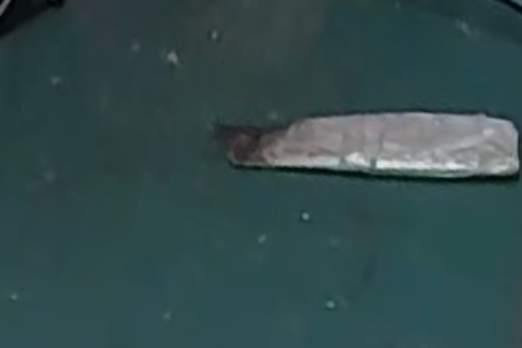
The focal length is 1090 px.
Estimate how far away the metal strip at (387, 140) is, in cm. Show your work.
Opposite edges: (220, 144), (520, 144)
Physical size ≈ 9.8 cm
Size in pixels = 520 - 220 = 300 px
Depth = focal length × physical size / size in pixels = 1090 × 9.8 / 300 = 35.6 cm
